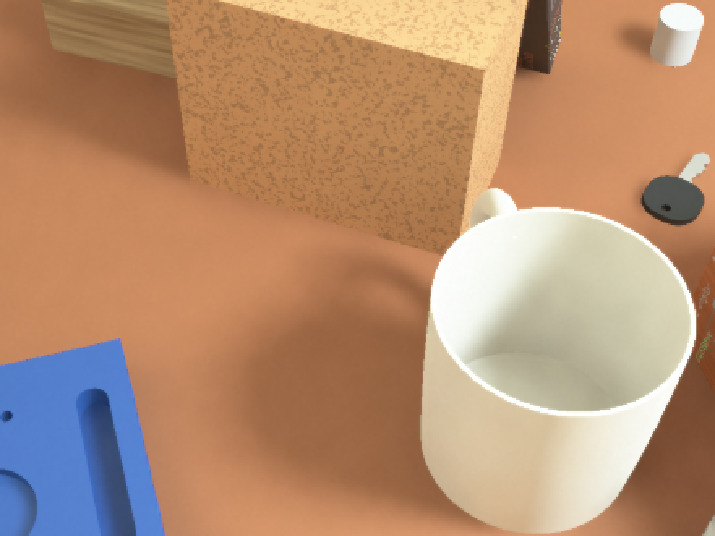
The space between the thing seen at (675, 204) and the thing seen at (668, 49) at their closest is 6.1 centimetres.
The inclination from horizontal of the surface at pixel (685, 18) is 0°.
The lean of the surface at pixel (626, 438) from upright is 1°.
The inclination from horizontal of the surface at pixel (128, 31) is 90°.
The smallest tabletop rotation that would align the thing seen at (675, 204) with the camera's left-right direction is 55°.
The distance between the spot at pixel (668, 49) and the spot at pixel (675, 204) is 9.6 centimetres.
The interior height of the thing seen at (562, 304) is 8.0 centimetres.
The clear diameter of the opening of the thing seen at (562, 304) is 8.0 centimetres.
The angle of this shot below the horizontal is 51°.
